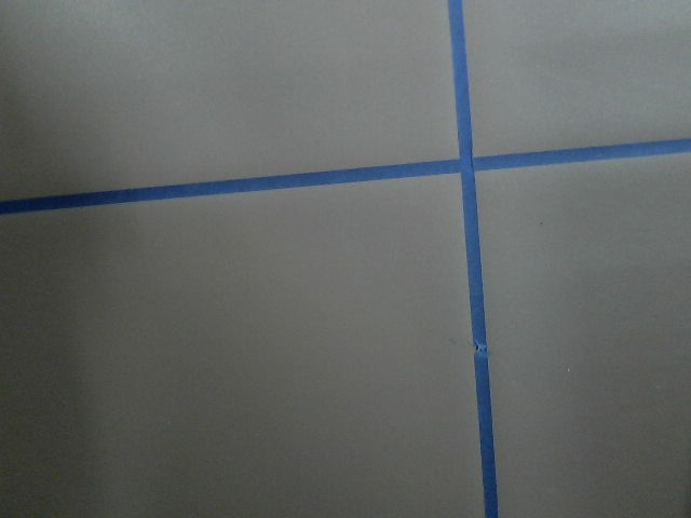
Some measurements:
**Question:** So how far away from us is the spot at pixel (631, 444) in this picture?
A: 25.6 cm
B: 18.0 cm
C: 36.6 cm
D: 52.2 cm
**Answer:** C

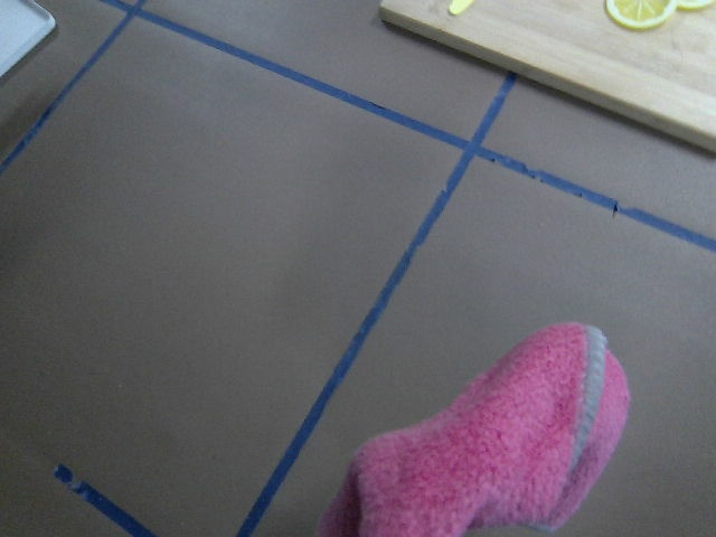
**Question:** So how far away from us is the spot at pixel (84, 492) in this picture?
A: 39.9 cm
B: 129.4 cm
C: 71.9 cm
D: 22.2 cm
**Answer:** A

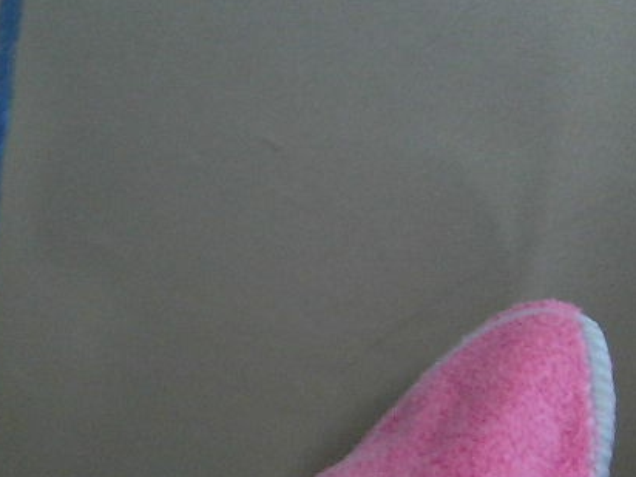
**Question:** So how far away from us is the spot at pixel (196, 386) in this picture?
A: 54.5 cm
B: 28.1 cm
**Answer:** B

